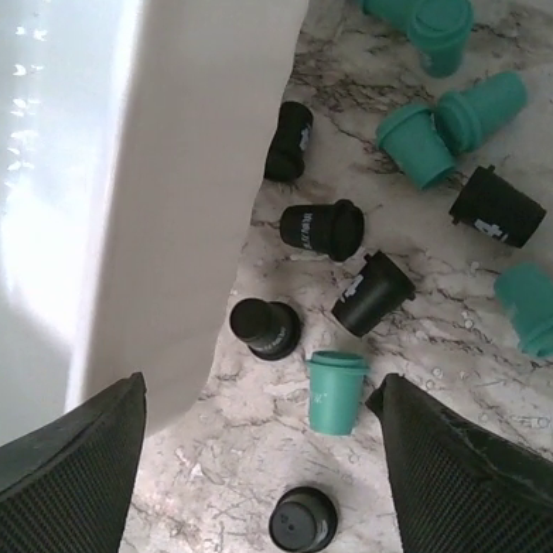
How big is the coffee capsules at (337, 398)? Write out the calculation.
True size ≈ 4.5 cm
Edge pixels: (337, 351), (337, 434)
Size in the image = 434 − 351 = 83 px
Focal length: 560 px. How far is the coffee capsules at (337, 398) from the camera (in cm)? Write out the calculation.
Distance = focal length × true size ÷ size in the image = 560 × 4.5 ÷ 83 = 30.4 cm
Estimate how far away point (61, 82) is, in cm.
21.9
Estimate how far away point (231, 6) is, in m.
0.126
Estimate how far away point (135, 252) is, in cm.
13.6
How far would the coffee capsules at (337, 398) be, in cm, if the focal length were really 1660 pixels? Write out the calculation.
Distance = focal length × true size ÷ size in the image = 1660 × 4.5 ÷ 83 = 90.0 cm
